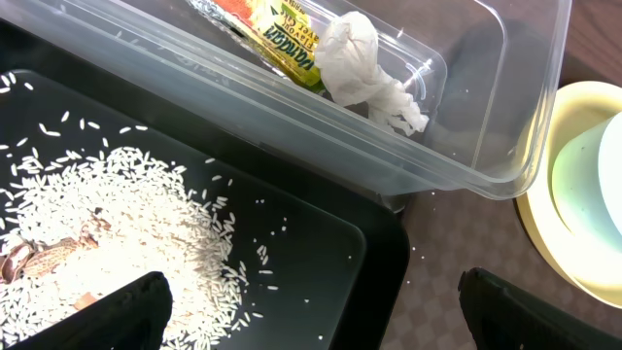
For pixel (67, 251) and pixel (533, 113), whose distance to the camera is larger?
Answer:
pixel (67, 251)
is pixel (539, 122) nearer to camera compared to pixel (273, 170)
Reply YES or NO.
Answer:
YES
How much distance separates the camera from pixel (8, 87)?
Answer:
18.5 cm
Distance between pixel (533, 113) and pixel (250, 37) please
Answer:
16.8 cm
